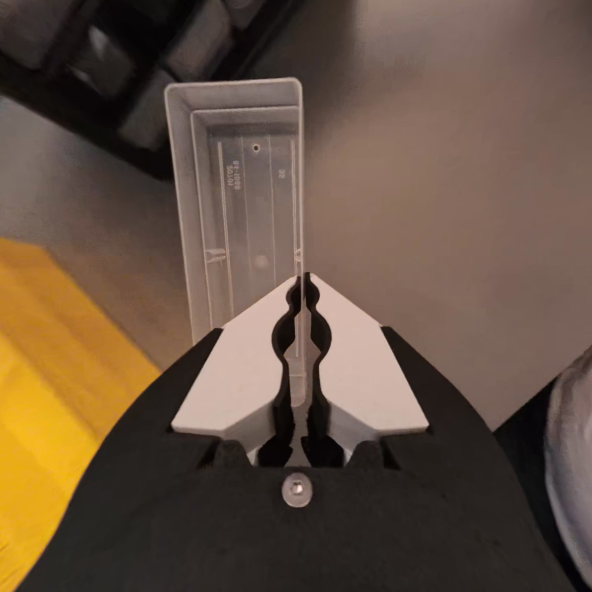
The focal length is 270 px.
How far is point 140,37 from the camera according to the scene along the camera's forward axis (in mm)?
179

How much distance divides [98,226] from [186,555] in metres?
0.32

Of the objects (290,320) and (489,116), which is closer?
(290,320)

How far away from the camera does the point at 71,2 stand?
0.484 feet

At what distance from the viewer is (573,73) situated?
195mm

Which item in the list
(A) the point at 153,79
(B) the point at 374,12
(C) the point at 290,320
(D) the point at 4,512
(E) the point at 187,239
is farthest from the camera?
(D) the point at 4,512

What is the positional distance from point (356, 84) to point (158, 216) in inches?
8.41

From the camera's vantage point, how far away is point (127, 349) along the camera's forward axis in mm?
264

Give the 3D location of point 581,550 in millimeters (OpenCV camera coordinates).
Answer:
(314, 280, 277)

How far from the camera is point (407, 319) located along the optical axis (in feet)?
0.74

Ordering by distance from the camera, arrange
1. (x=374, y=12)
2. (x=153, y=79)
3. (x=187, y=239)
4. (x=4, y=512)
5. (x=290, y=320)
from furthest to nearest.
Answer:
(x=4, y=512), (x=374, y=12), (x=153, y=79), (x=187, y=239), (x=290, y=320)

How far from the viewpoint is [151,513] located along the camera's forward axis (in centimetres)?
4.7

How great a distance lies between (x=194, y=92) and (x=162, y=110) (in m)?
0.10

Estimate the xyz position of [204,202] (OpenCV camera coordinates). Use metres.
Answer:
(-0.053, -0.054, 0.161)

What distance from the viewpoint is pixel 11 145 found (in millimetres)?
303

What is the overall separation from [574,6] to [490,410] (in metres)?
0.31

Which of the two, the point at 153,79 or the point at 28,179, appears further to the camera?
the point at 28,179

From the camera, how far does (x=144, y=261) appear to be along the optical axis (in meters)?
0.28

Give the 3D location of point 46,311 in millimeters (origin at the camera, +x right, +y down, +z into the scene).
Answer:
(-202, 13, 228)

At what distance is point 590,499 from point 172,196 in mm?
496

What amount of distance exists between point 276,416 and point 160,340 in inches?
9.47

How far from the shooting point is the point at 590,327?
0.20 metres

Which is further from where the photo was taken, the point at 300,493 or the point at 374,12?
the point at 374,12
